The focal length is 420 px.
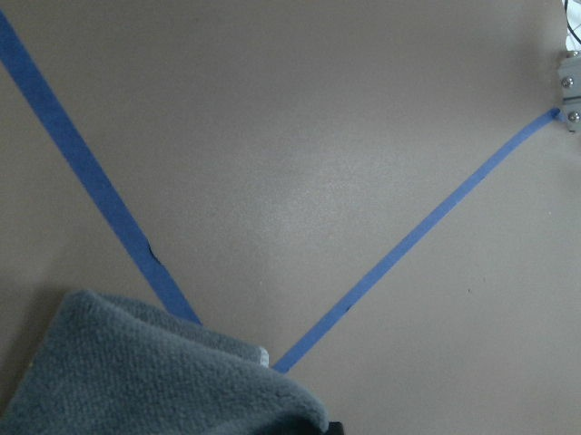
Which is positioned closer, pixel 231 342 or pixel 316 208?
pixel 231 342

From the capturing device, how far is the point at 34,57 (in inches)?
6.40

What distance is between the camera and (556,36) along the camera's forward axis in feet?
1.184

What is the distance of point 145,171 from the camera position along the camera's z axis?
0.617 feet

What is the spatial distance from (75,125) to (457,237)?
0.844ft

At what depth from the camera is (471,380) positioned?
1.094 feet

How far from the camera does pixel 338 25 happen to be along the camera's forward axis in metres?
0.238

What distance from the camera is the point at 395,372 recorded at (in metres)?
0.285

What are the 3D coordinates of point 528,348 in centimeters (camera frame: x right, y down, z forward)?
(21.3, 11.6, 37.6)

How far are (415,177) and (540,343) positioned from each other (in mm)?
231

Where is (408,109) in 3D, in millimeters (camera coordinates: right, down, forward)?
(77, -71, 273)

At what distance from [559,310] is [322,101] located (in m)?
0.328

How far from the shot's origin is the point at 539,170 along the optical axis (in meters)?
0.363

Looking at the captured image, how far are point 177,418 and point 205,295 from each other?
60 millimetres

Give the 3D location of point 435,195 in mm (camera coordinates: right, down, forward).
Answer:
(101, -17, 293)

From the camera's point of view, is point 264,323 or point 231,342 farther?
point 264,323

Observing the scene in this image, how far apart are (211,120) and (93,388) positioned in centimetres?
12.6

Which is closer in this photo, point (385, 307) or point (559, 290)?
point (385, 307)

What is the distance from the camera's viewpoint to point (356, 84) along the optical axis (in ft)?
0.815

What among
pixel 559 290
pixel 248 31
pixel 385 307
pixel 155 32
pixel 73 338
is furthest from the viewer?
pixel 559 290

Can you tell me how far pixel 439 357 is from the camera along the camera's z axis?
310mm

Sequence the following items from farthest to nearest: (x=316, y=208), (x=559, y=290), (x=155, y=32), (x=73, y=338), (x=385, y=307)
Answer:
(x=559, y=290) > (x=385, y=307) > (x=316, y=208) > (x=155, y=32) > (x=73, y=338)

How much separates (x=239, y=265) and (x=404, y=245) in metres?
0.121
